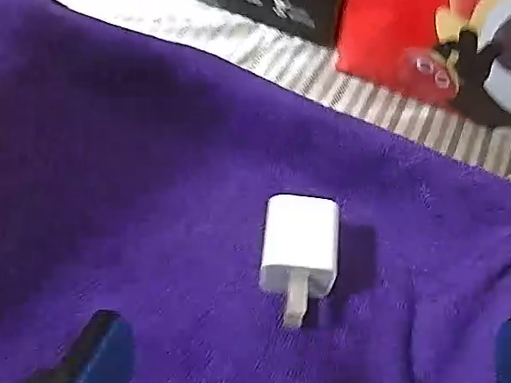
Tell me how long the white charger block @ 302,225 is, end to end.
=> 48 mm
